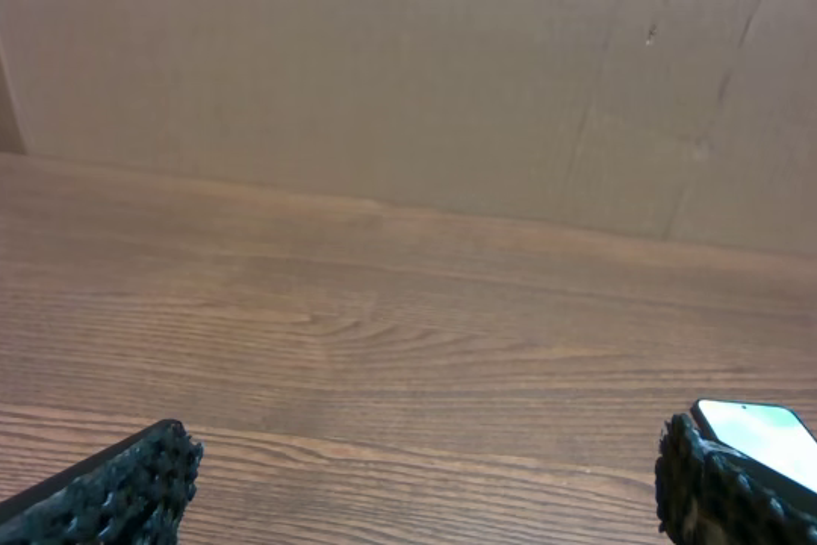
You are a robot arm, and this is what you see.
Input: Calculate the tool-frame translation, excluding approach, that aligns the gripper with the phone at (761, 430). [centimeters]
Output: right by 23, down by 17
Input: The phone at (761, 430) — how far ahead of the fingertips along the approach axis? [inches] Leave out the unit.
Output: 7
